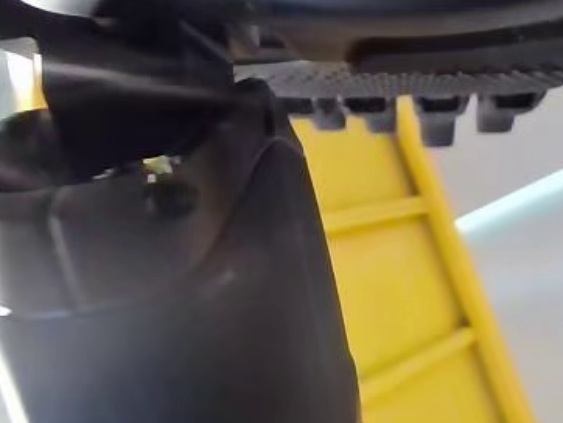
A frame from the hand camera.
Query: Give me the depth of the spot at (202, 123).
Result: The depth is 0.063 m.
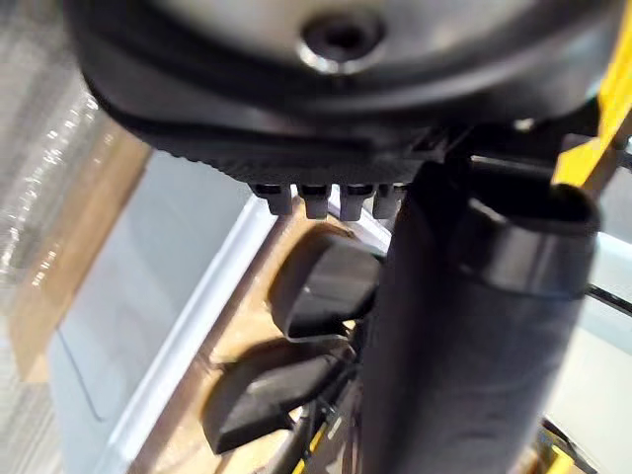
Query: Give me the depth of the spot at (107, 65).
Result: The depth is 0.045 m.
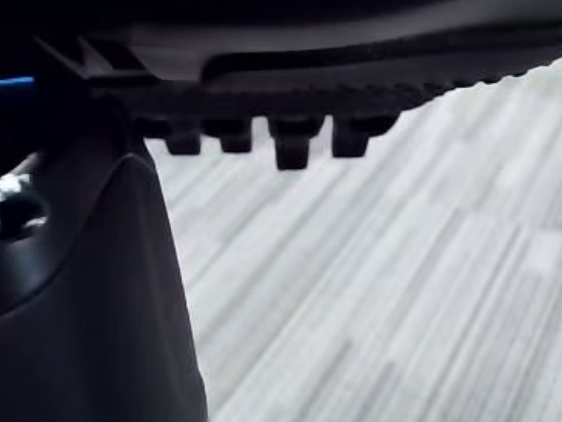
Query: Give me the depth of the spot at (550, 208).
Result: The depth is 0.803 m.
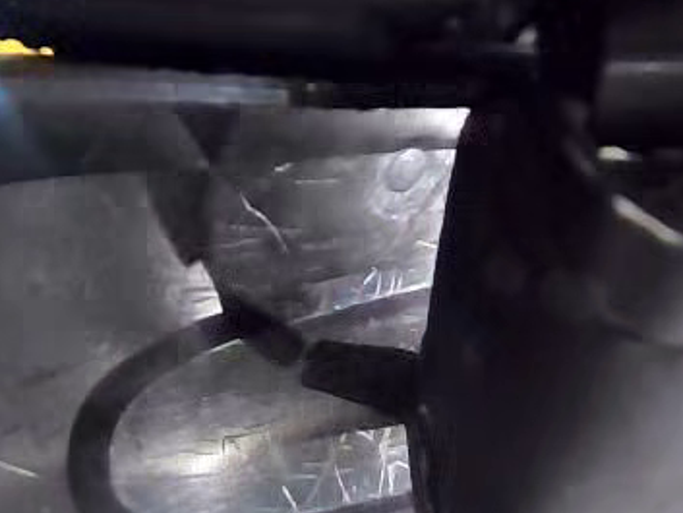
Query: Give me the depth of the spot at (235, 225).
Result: The depth is 0.101 m.
